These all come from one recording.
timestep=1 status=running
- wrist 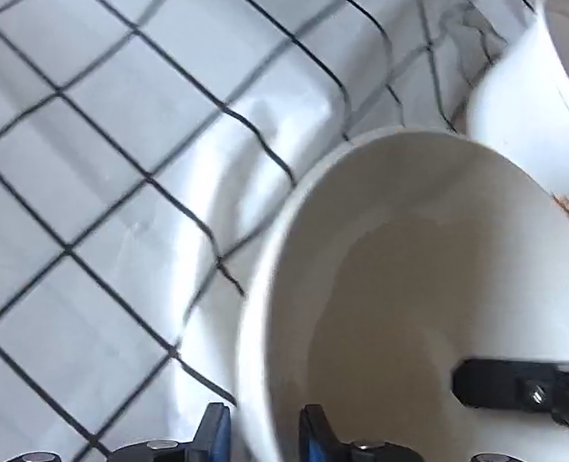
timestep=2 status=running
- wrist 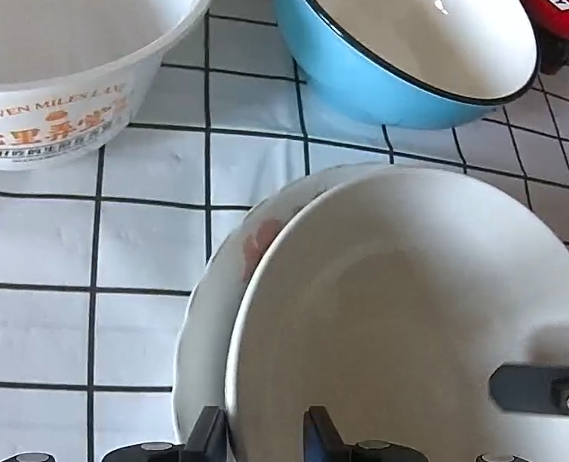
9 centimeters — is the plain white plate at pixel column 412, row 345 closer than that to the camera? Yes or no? No
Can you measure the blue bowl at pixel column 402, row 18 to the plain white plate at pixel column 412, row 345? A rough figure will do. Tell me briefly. Approximately 19 centimeters.
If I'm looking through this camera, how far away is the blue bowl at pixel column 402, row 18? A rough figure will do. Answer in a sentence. The camera is 30 centimeters from the blue bowl at pixel column 402, row 18.
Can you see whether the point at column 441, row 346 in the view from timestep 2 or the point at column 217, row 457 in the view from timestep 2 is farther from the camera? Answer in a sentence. The point at column 441, row 346 in the view from timestep 2 is the farther one.
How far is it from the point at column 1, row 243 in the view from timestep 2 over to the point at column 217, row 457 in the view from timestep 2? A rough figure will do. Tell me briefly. Roughly 15 centimeters in a straight line.
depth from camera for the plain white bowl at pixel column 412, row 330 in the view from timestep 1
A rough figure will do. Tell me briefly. Roughly 19 centimeters.
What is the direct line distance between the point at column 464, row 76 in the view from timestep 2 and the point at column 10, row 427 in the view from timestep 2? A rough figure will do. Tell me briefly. Roughly 28 centimeters.
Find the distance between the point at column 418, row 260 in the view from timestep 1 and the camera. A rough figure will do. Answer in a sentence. That's 19 centimeters.
